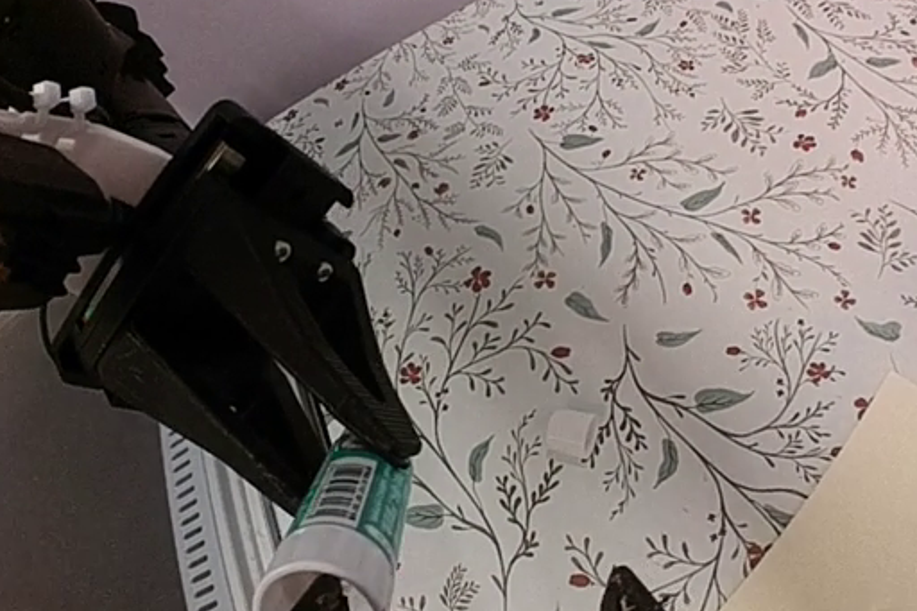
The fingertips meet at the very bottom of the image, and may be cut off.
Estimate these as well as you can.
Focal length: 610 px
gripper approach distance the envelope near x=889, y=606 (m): 0.064
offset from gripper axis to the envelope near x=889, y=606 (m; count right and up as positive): (+0.198, -0.138)
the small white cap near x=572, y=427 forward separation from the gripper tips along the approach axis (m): 0.183
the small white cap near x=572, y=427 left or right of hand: right
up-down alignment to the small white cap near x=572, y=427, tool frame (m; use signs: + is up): -0.109
